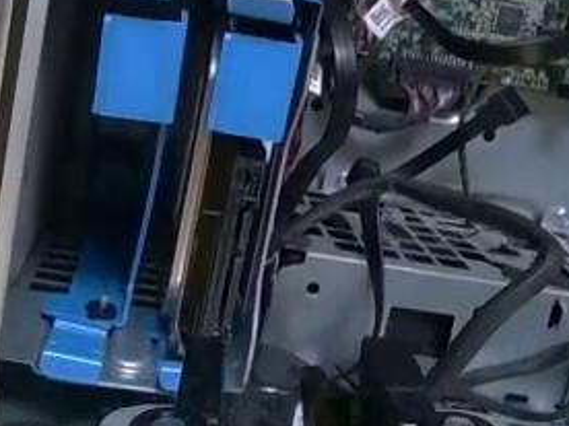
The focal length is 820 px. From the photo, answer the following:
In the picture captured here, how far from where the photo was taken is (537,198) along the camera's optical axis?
390mm

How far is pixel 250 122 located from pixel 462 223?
181 mm

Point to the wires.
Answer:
[489,108]

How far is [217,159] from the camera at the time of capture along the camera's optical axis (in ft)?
0.711

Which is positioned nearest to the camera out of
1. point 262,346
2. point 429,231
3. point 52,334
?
point 52,334

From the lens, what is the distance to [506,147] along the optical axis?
1.249 ft

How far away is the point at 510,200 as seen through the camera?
388mm

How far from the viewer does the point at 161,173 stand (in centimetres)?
25.0

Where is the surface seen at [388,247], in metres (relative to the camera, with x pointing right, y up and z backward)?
(0.038, -0.012, -0.307)

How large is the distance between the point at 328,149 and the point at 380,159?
0.113m

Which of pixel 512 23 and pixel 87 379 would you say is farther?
pixel 512 23

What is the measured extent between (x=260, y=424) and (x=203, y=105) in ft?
0.317

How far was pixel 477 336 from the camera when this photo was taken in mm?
297

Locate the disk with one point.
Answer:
(225,167)

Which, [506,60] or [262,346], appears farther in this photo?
[506,60]

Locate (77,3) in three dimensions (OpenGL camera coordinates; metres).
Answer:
(-0.056, 0.057, -0.214)

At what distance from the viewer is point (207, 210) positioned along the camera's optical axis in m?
0.220

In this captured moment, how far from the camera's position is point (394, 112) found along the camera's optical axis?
0.350m

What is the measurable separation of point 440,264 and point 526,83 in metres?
0.107
